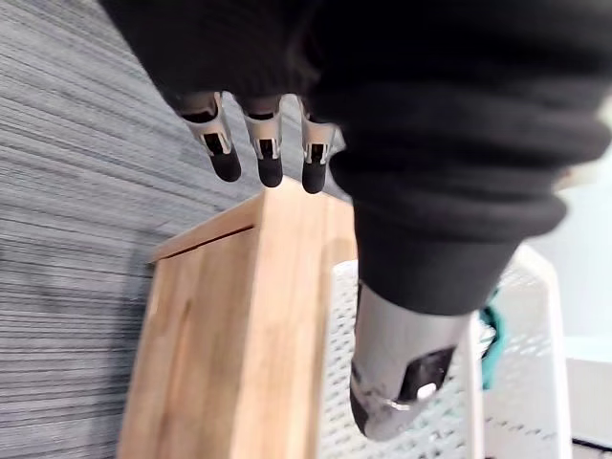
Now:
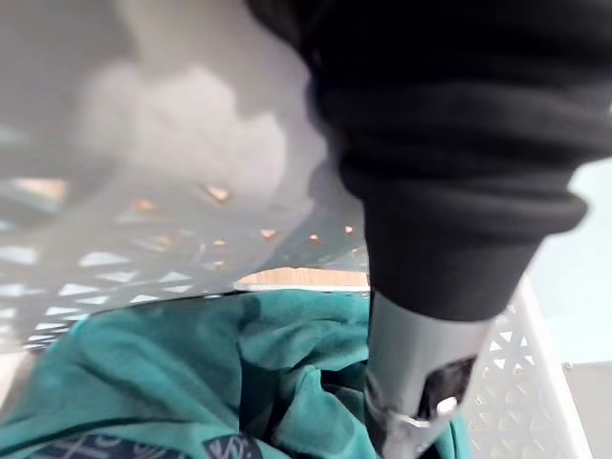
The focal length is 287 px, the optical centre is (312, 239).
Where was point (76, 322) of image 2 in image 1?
hidden
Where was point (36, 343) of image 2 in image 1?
hidden
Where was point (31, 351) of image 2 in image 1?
hidden
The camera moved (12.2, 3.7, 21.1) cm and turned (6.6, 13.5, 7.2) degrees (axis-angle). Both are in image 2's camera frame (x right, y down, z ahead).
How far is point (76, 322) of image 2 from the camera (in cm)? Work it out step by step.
Same point in image 1: hidden, so can't triangulate
Depth ≈ 12.3 cm
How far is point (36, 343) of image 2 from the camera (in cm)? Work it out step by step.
Same point in image 1: hidden, so can't triangulate
Depth ≈ 13.3 cm
